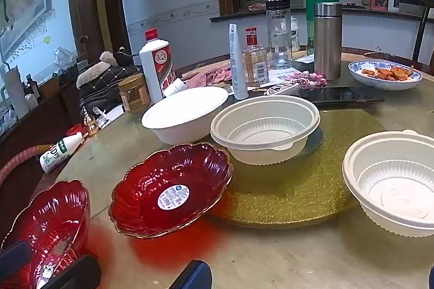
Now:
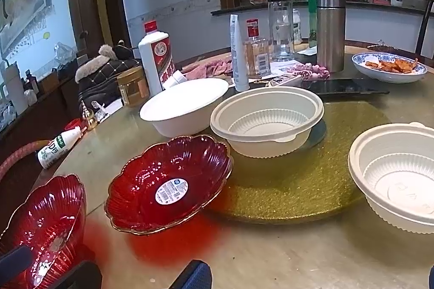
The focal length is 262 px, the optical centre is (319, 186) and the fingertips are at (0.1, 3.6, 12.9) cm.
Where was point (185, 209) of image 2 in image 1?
[187, 214]
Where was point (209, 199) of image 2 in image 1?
[210, 204]
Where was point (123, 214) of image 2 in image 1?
[126, 219]
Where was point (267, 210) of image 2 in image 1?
[265, 215]
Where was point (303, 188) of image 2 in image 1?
[300, 194]
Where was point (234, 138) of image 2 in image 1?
[234, 145]
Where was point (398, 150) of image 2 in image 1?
[391, 157]
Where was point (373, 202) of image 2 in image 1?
[366, 208]
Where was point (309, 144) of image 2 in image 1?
[306, 151]
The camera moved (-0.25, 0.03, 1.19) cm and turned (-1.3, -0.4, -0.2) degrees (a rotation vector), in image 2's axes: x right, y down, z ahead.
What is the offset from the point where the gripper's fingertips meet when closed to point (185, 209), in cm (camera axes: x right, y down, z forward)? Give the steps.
Same point in image 1: (187, 214)
Lens distortion: too large to triangulate
Estimated depth ≈ 25.3 cm
Right of the camera ≈ -14.2 cm
Down from the camera ≈ 2.4 cm
From the fingertips = (right, down, depth) - fingertips = (-14.2, 2.4, 25.3) - (0.1, 3.6, 12.9) = (-14.3, -1.2, 12.4) cm
Would closing now pinch that exact spot? no
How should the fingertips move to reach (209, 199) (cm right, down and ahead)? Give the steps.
Same point in image 1: (210, 204)
Lens distortion: small
Without the rotation = (210, 204) rotated by (1.3, 0.4, 0.2) degrees = (212, 198)
Disparity in x = 212 - 209 = 3 px, too small to triangulate
Estimated depth ≈ 22.7 cm
Right of the camera ≈ -10.1 cm
Down from the camera ≈ 1.1 cm
From the fingertips = (right, down, depth) - fingertips = (-10.1, 1.1, 22.7) - (0.1, 3.6, 12.9) = (-10.2, -2.5, 9.8) cm
Would closing now pinch that exact spot? no
